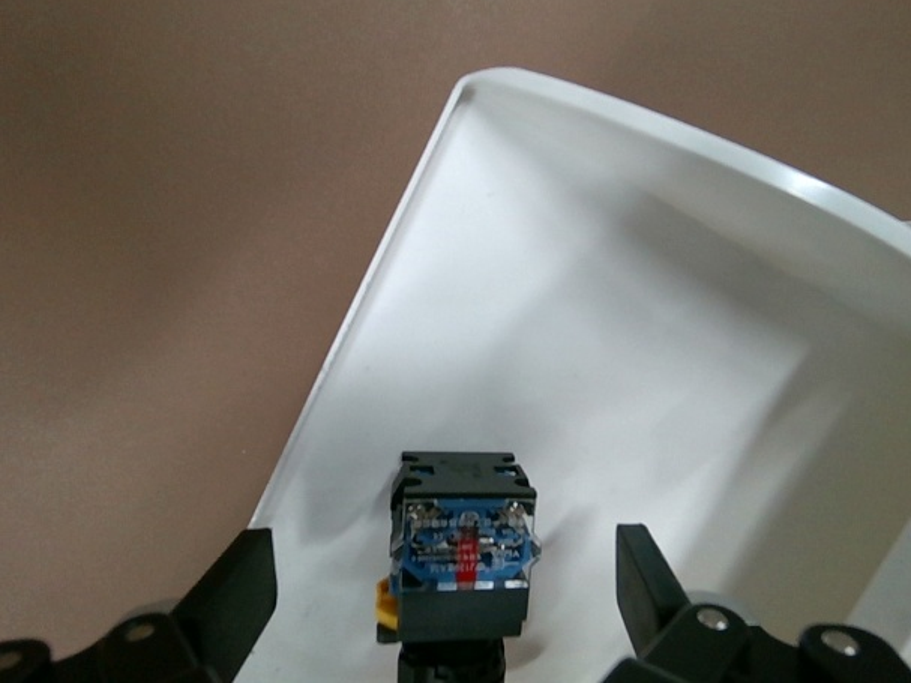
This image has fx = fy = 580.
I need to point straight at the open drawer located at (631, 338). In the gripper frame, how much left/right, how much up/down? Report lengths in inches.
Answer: right by 2.1 inches and up by 2.2 inches
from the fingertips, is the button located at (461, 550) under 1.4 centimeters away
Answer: no
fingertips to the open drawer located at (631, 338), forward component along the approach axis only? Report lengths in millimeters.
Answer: 10 millimeters
